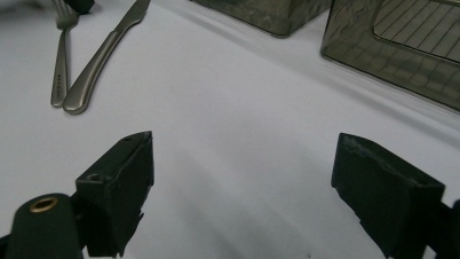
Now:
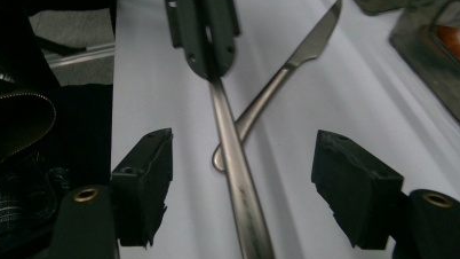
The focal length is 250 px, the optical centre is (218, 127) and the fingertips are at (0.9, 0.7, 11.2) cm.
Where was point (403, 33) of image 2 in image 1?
out of view
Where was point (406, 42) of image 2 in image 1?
out of view
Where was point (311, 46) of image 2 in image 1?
[134, 15]
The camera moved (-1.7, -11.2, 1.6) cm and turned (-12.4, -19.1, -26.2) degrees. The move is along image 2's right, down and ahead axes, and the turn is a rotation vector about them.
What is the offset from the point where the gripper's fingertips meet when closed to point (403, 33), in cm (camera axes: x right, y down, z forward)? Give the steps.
In image 1: out of view, so can't triangulate
Depth ≈ 20.9 cm
Right of the camera ≈ 15.7 cm
Down from the camera ≈ -7.9 cm
From the fingertips = (right, down, depth) - fingertips = (15.7, -7.9, 20.9) - (0.9, 0.7, 11.2) = (14.8, -8.6, 9.7) cm
Between the fingers? no
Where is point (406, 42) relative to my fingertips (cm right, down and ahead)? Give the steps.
In image 1: out of view, so can't triangulate
Depth ≈ 20.7 cm
Right of the camera ≈ 15.8 cm
Down from the camera ≈ -7.1 cm
From the fingertips = (right, down, depth) - fingertips = (15.8, -7.1, 20.7) - (0.9, 0.7, 11.2) = (14.9, -7.8, 9.5) cm
Between the fingers? no
